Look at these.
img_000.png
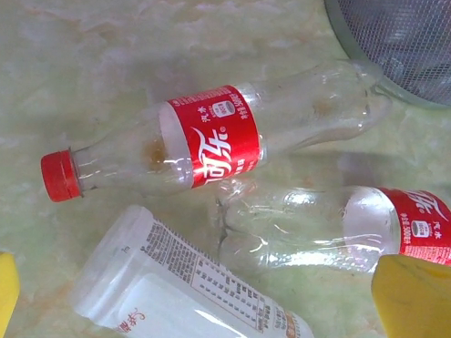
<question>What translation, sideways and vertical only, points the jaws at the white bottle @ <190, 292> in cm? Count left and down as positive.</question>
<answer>0.2, 9.4</answer>
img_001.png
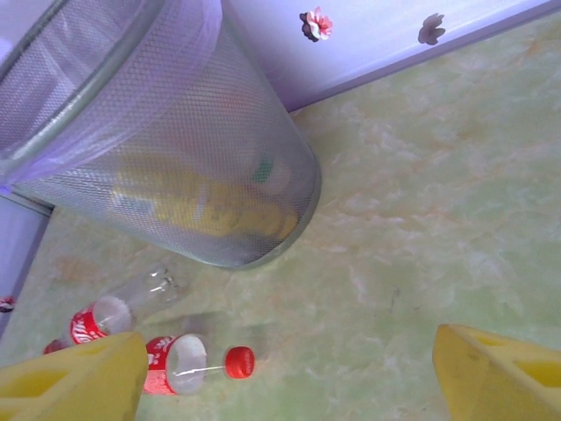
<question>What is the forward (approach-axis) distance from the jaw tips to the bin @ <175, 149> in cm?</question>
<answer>17.4</answer>
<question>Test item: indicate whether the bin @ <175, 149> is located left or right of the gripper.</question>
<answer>left</answer>
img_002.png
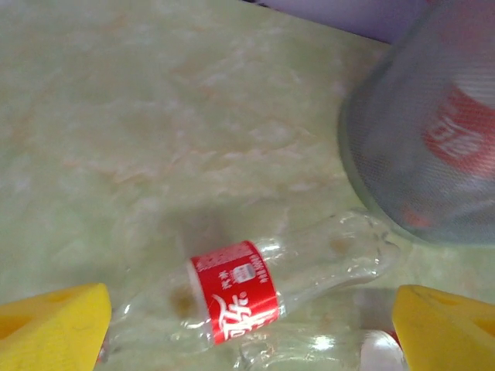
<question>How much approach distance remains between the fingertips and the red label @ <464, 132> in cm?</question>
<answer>12.0</answer>
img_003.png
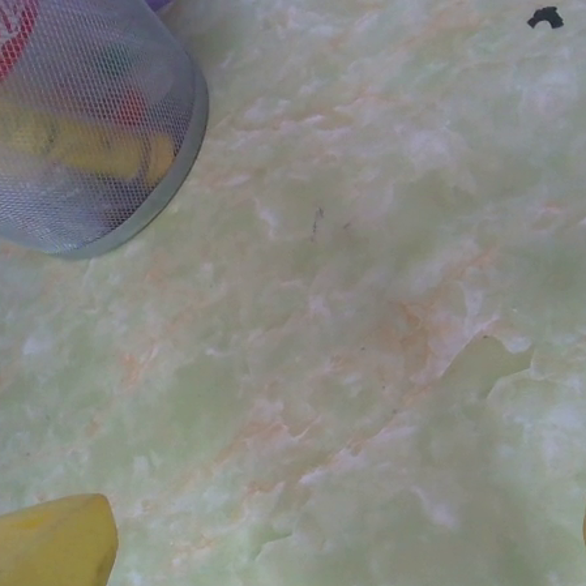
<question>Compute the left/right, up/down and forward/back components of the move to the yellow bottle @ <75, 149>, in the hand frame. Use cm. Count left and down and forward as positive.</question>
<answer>17.2, -3.2, 26.9</answer>
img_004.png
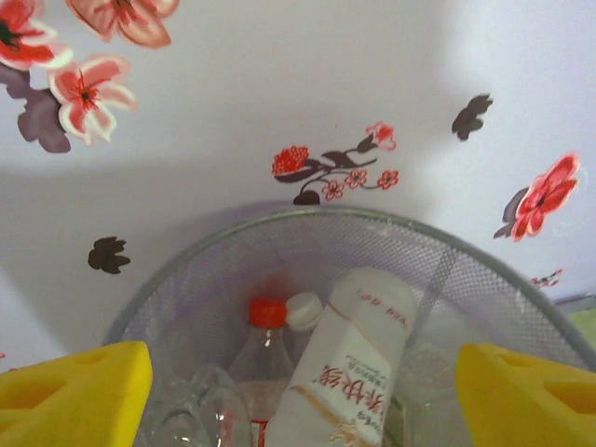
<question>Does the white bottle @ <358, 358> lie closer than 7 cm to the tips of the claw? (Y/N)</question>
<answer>N</answer>
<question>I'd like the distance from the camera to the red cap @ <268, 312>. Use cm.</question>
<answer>30.2</answer>
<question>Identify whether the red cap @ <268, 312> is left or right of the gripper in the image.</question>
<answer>left</answer>
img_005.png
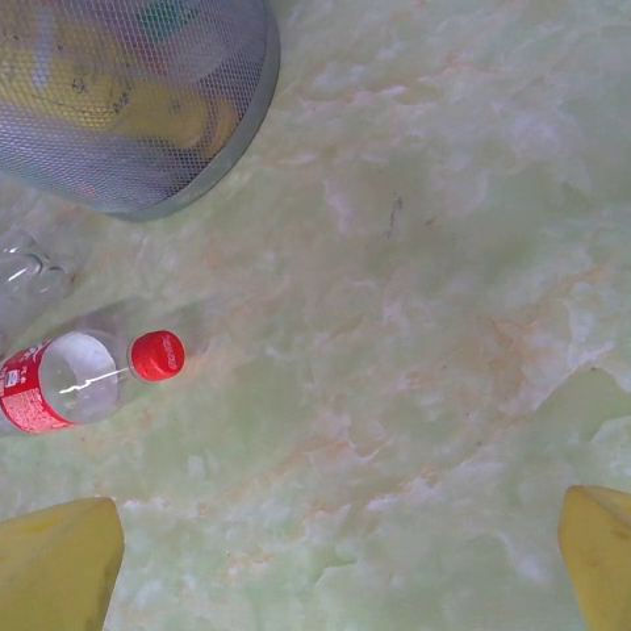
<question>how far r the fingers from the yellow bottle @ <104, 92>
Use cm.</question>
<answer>26.9</answer>
